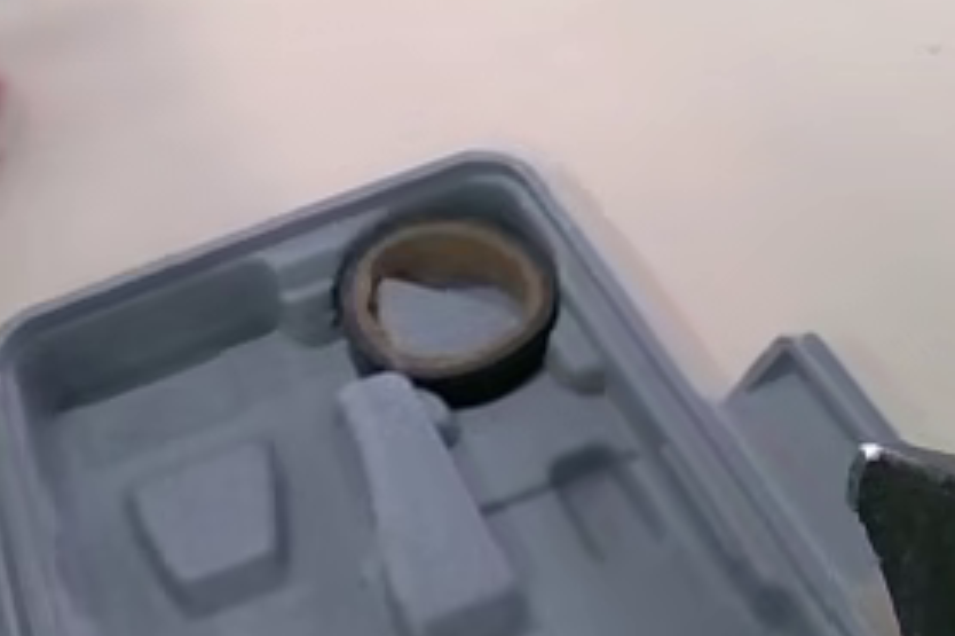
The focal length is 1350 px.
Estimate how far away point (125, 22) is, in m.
0.36
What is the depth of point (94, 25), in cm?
36.2
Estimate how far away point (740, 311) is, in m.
0.26
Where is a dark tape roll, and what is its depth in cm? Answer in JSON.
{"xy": [424, 249], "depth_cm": 27.3}
